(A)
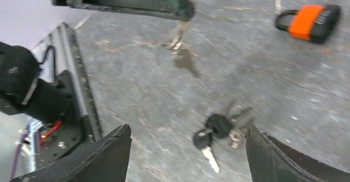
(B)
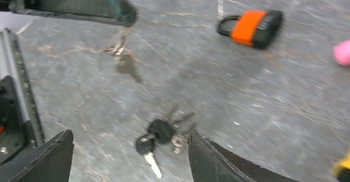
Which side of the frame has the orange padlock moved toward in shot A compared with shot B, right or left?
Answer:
right
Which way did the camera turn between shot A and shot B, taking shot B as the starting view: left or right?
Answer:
left
